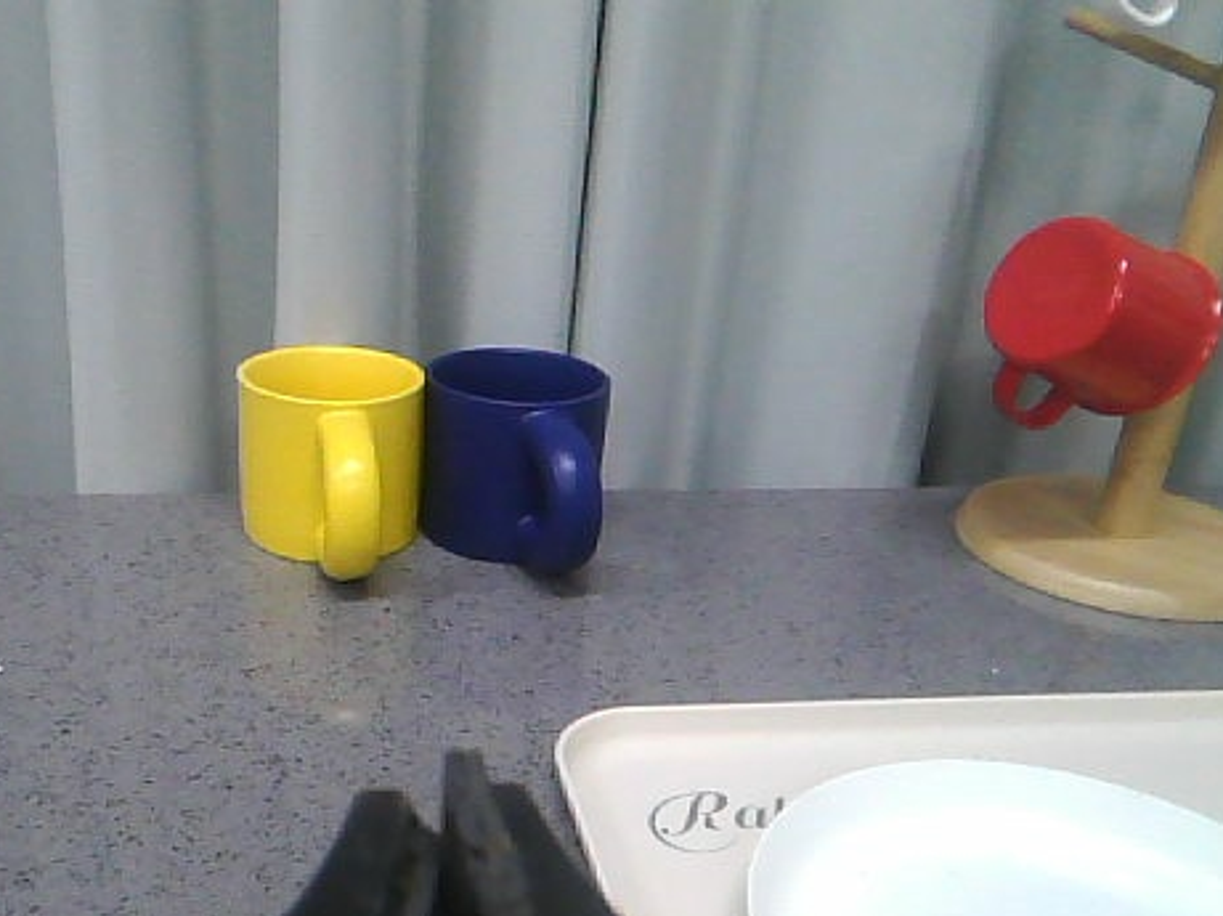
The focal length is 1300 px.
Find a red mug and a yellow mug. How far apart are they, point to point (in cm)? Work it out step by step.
Red mug: at (1107, 317), depth: about 53.1 cm
Yellow mug: at (330, 412), depth: about 57.4 cm
Difference across the image: about 32.0 cm
Depth difference = 57.4 - 53.1 = 4.3 cm
Distance = sqrt(difference across the image^2 + depth difference^2) = sqrt(32.0^2 + 4.3^2) = 32.3 cm
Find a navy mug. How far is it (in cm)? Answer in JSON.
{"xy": [513, 452], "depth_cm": 58.7}
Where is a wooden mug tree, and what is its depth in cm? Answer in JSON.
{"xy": [1126, 545], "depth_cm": 63.3}
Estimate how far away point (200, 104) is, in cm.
62.0
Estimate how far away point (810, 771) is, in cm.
46.9
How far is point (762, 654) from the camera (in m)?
0.55
